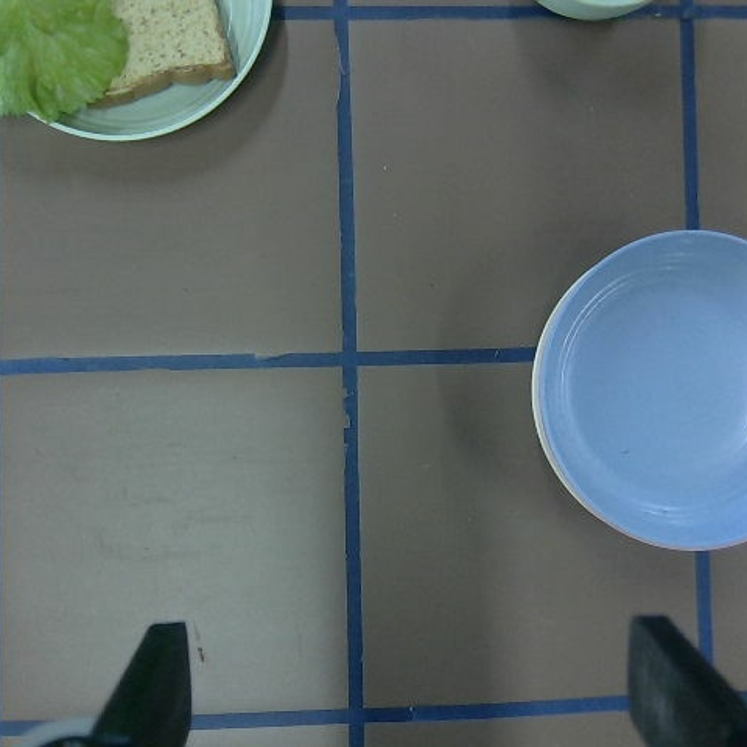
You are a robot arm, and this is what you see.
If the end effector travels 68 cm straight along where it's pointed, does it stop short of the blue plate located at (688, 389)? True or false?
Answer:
False
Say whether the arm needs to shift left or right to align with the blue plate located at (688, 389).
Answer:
I'd say right.
